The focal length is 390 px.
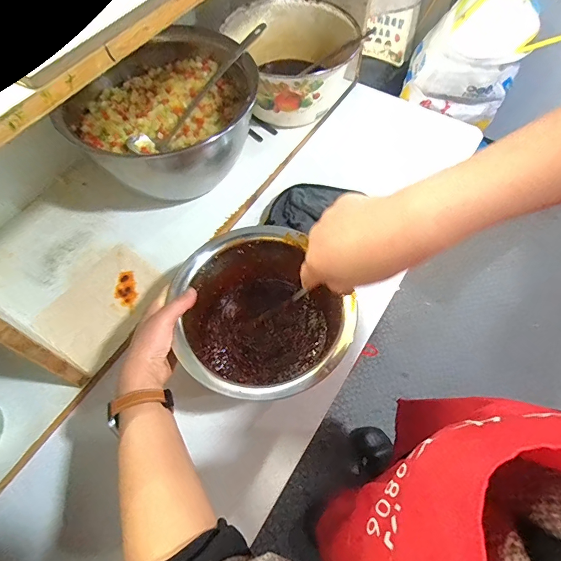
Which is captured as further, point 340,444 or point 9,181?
point 340,444

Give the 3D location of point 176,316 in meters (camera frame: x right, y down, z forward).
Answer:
(-0.113, 0.039, 0.427)

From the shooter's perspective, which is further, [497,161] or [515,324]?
[515,324]

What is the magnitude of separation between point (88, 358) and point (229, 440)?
21.9 centimetres

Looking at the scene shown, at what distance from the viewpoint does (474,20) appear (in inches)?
48.86

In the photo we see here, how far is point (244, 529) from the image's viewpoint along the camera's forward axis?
428mm

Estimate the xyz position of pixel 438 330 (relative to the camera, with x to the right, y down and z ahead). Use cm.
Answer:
(63.7, 20.2, 158.0)

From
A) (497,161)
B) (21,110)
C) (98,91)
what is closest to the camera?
(497,161)

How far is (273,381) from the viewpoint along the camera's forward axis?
1.566 feet

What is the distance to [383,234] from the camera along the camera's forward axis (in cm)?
25.7

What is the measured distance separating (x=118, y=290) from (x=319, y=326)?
29.4 cm

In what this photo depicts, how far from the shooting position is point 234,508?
43.8 centimetres

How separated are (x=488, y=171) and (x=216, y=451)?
1.338 ft

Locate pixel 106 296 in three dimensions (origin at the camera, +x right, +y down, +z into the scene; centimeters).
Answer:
(-25.0, 2.3, 56.2)

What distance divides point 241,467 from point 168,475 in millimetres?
164

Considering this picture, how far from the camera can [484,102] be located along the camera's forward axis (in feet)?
4.585

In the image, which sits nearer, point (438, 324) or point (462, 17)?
point (462, 17)

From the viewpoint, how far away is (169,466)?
325 millimetres

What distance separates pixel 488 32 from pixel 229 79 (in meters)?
1.073

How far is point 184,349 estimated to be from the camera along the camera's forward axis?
1.398 feet

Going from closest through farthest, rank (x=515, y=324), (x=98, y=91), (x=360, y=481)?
1. (x=98, y=91)
2. (x=360, y=481)
3. (x=515, y=324)

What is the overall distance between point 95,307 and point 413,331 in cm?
129.7

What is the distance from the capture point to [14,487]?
446mm
